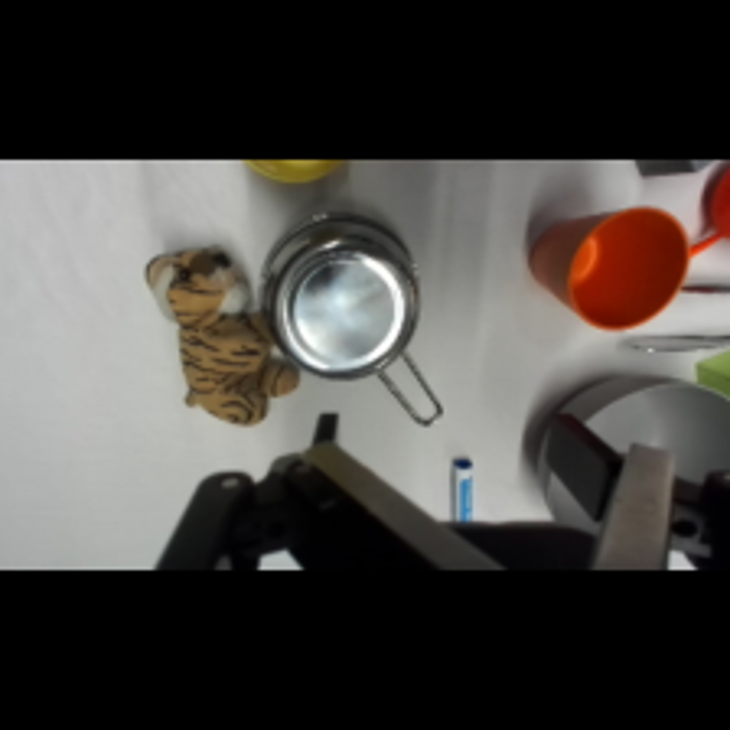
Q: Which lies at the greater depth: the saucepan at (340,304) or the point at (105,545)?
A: The point at (105,545)
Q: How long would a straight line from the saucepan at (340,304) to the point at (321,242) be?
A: About 1.7 in
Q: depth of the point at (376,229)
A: About 11.9 in
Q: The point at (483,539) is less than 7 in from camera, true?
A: Yes
